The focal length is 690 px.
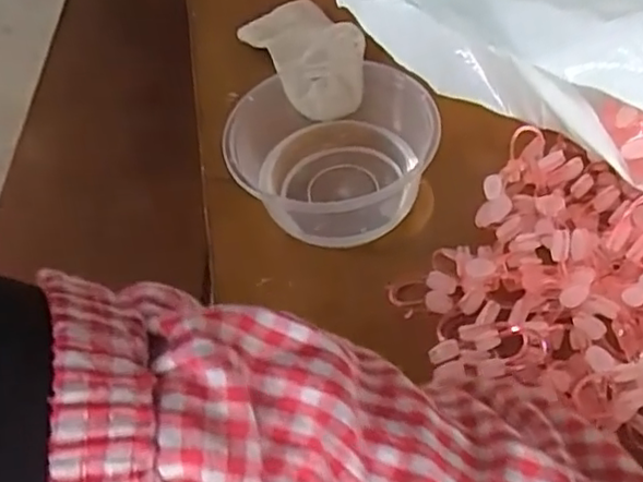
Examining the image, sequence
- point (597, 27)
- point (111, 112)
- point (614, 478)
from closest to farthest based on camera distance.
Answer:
1. point (614, 478)
2. point (597, 27)
3. point (111, 112)

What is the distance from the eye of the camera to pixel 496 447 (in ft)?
0.755

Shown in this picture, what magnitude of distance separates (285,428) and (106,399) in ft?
0.187

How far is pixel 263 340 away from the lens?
0.739 feet

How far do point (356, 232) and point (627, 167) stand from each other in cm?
15.8

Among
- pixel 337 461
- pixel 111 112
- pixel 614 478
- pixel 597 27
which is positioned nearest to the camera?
pixel 337 461

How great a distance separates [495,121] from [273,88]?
14.0cm

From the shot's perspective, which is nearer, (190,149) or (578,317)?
(578,317)

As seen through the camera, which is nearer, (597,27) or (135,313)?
(135,313)

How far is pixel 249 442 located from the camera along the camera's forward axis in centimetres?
19.3

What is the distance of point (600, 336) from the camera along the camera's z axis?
0.332m

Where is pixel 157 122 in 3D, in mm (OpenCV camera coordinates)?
(-206, -151, 932)

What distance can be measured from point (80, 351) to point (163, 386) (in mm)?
24

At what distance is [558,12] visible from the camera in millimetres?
337

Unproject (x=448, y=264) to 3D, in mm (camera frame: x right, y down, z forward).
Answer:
(72, 13, 386)

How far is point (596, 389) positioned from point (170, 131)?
72.9cm

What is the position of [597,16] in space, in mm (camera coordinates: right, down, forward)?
(137, -111, 333)

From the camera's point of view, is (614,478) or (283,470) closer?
(283,470)

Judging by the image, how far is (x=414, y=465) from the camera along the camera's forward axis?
215 millimetres

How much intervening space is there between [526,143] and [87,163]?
2.220ft

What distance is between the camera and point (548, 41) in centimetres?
33.5

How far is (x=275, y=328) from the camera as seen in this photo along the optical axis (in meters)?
0.225

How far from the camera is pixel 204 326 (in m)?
0.204
